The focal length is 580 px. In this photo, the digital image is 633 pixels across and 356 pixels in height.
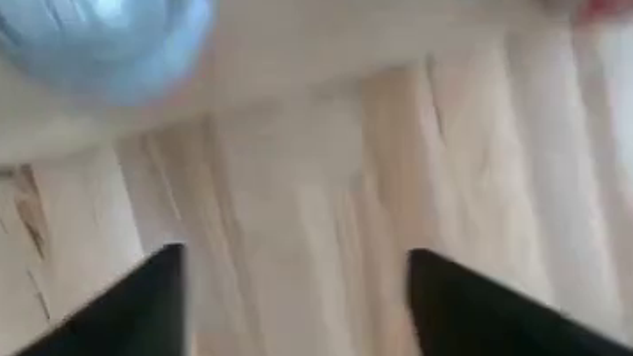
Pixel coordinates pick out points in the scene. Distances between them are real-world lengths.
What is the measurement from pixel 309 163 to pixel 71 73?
191 millimetres

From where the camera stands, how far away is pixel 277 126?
0.312m

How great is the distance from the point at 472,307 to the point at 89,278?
25.6 cm

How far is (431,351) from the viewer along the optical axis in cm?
9.8

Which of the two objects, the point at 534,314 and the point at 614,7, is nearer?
the point at 534,314

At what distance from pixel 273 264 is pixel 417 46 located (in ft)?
0.449

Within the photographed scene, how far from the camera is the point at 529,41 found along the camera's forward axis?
34.2 centimetres

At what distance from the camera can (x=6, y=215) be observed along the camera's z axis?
0.282 metres

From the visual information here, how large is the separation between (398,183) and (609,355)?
261mm

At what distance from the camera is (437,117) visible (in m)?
0.333

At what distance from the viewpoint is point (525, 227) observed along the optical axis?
35.0 centimetres

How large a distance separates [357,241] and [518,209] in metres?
0.099

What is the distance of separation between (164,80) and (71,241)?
17.5cm

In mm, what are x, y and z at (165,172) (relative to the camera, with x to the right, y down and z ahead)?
(-80, -3, 299)

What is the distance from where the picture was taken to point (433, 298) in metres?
0.096

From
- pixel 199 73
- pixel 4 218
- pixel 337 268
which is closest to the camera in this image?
pixel 199 73

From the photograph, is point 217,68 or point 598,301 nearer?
point 217,68

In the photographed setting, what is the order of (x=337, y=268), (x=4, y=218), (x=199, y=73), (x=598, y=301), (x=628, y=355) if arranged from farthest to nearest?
1. (x=598, y=301)
2. (x=337, y=268)
3. (x=4, y=218)
4. (x=199, y=73)
5. (x=628, y=355)

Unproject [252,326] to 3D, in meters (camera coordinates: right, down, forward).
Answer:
(-0.036, 0.082, 0.316)

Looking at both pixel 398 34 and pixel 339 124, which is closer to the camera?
pixel 398 34

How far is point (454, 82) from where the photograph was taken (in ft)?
1.094

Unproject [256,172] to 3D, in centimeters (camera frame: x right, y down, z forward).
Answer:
(-3.3, -0.3, 31.1)

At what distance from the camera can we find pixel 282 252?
317 millimetres
